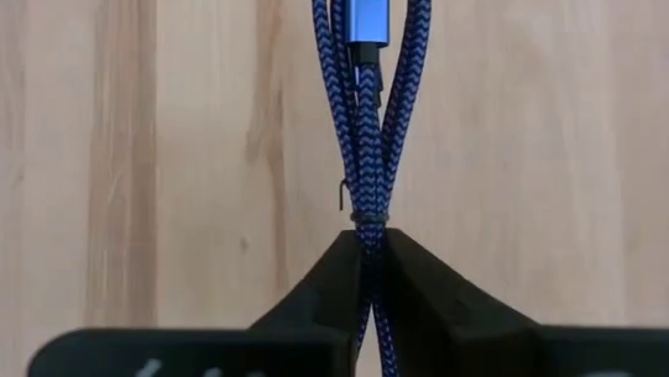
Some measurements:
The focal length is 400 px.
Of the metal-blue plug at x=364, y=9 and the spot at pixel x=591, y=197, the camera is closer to the metal-blue plug at x=364, y=9.
